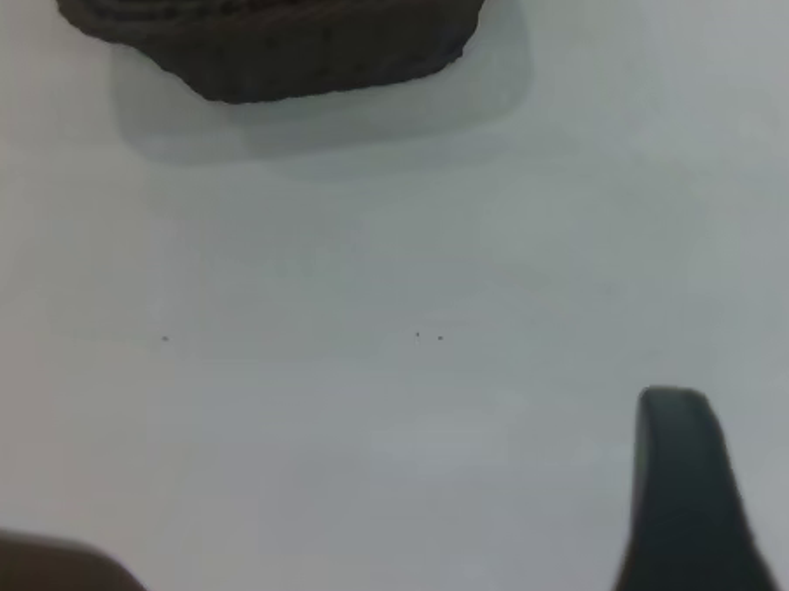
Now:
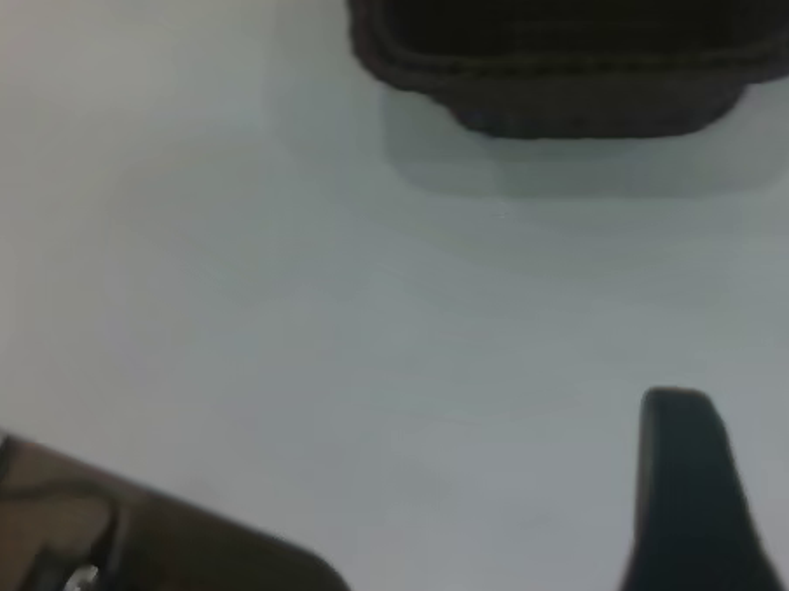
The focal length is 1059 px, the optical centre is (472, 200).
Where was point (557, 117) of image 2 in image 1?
[293, 65]
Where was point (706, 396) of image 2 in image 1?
[478, 317]
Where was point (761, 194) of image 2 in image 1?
[507, 123]
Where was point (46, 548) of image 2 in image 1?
out of view
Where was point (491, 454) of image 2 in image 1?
[270, 411]
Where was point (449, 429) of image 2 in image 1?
[222, 395]
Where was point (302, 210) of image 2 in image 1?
[36, 202]
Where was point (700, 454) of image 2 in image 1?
on the gripper
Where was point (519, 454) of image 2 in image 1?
[299, 406]
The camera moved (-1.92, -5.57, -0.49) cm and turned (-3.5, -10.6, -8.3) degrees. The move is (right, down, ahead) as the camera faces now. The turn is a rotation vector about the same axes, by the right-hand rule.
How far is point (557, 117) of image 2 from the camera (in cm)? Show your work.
In image 1: (293, 65)
Lens distortion: small
Corrected for the turn = (293, 65) rotated by (3.5, 10.6, 8.3) degrees = (515, -10)
Disparity in y = -10 − 117 = -127 px
Pixels from centre = -10 − 200 = -210 px
Depth = (focal length × move down − pixels from centre × move ahead) / disparity = (1059 × (-5.57) − (-210) × (-0.49)) / (-127) = (-5898.63 − 102.9) / (-127) = -6001.53 / (-127) = 47.3 cm
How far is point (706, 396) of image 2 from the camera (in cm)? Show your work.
In image 1: (478, 317)
Lens distortion: small
Corrected for the turn = (478, 317) rotated by (3.5, 10.6, 8.3) degrees = (663, 267)
Disparity in y = 267 − 396 = -129 px
Pixels from centre = 267 − 200 = 67 px
Depth = (focal length × move down − pixels from centre × move ahead) / disparity = (1059 × (-5.57) − 67 × (-0.49)) / (-129) = (-5898.63 − (-32.83)) / (-129) = -5865.8 / (-129) = 45.5 cm
